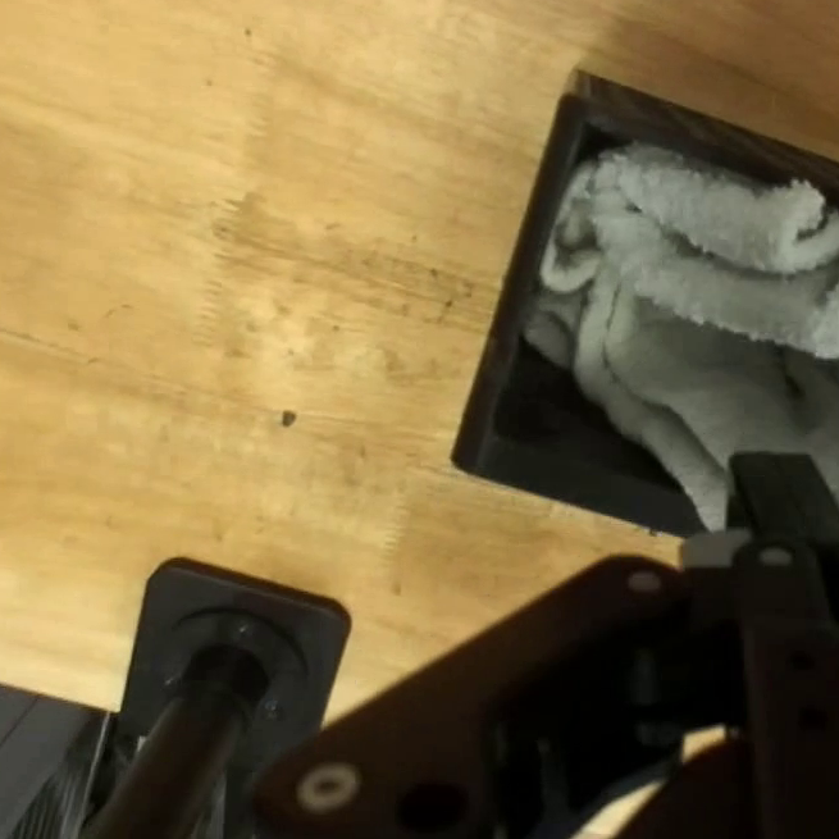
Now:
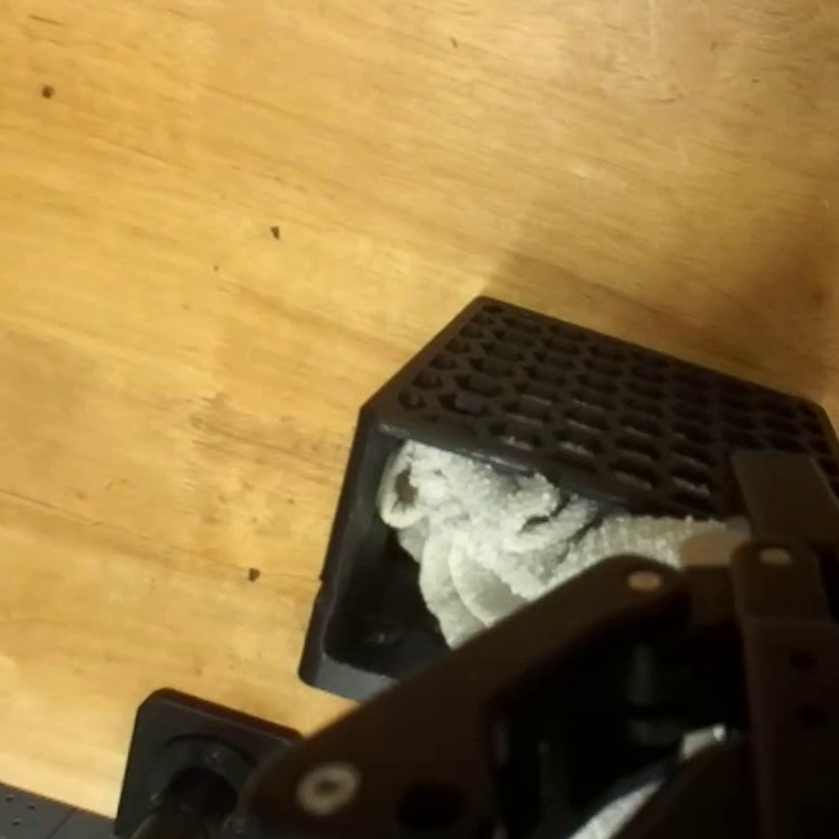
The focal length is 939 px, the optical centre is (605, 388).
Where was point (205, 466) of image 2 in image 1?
[230, 287]
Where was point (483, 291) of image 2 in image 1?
[579, 65]
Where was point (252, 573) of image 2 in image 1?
[287, 416]
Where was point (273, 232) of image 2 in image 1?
out of view
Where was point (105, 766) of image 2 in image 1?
[106, 653]
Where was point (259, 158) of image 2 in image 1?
out of view
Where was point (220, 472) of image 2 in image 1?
[249, 293]
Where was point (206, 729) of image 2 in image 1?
[232, 601]
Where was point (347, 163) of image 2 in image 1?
out of view
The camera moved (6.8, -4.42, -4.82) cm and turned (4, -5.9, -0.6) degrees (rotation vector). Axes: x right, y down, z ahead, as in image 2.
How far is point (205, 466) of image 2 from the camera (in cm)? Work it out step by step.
In image 1: (230, 287)
Lens distortion: small
Corrected for the turn = (230, 287) rotated by (-4, 5.9, 0.6) degrees = (340, 352)
Shift in x = 340 − 205 = 135 px
Pixels from centre = 340 − 605 = -265 px
Depth = (focal length × move right − pixels from centre × move ahead) ÷ shift = (939 × 6.8 − (-265) × (-4.82)) ÷ 135 = (6385.2 − 1277.3) ÷ 135 = 5107.9 ÷ 135 = 37.8 cm
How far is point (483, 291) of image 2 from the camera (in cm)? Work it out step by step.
In image 1: (579, 65)
Lens distortion: small
Corrected for the turn = (579, 65) rotated by (-4, 5.9, 0.6) degrees = (678, 136)
Shift in x = 678 − 483 = 195 px
Pixels from centre = 678 − 605 = 73 px
Depth = (focal length × move right − pixels from centre × move ahead) ÷ shift = (939 × 6.8 − 73 × (-4.82)) ÷ 195 = (6385.2 − (-351.86)) ÷ 195 = 6737.06 ÷ 195 = 34.5 cm
